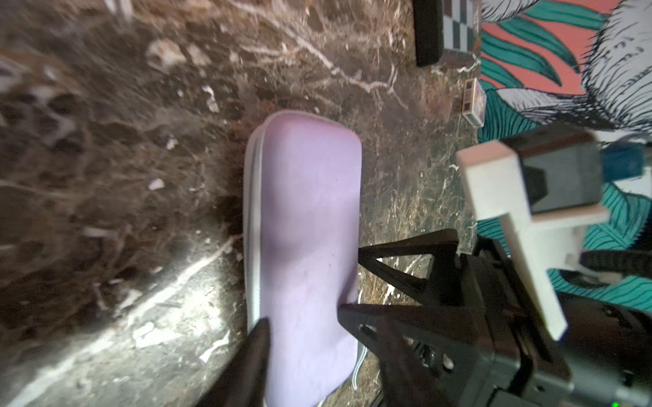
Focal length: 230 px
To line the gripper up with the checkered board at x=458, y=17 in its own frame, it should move 19 cm to the right and 15 cm up.
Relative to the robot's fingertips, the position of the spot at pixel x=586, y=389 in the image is lower.
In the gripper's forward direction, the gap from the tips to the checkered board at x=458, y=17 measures 32 cm.
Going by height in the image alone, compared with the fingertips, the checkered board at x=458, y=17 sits higher.
